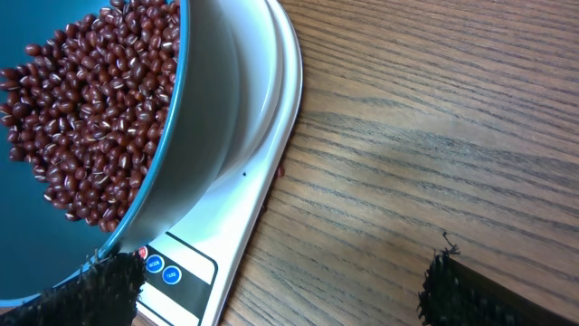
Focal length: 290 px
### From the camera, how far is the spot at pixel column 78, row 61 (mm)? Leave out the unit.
162

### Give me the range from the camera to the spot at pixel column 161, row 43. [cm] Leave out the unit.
15.3

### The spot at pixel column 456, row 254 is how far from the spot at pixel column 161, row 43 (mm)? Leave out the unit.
186

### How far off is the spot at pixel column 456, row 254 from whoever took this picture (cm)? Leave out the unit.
14.5

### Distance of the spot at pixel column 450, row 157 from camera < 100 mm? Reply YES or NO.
NO

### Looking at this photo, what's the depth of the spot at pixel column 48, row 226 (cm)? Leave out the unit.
14.4

